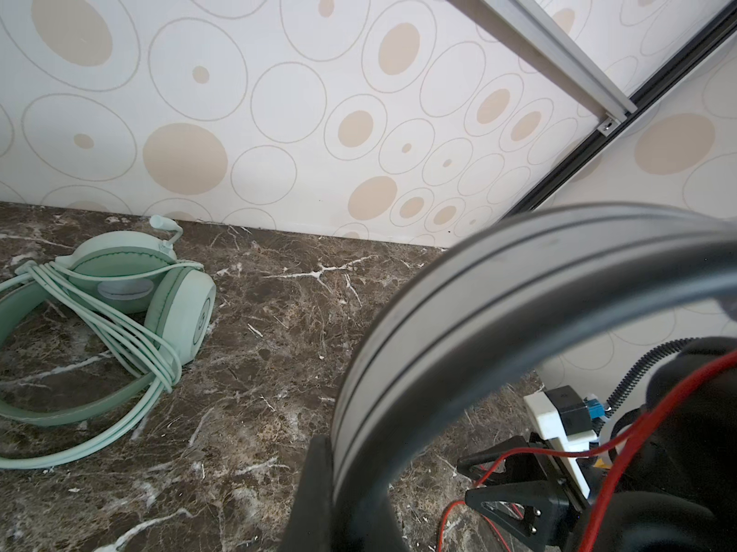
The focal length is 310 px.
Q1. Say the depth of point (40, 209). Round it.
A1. 35 centimeters.

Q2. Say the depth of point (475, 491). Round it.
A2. 34 centimeters.

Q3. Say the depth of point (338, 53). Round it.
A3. 38 centimeters.

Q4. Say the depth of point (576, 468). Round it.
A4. 33 centimeters.

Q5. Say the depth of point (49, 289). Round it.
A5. 25 centimeters.

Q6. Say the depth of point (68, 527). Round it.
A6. 23 centimeters.

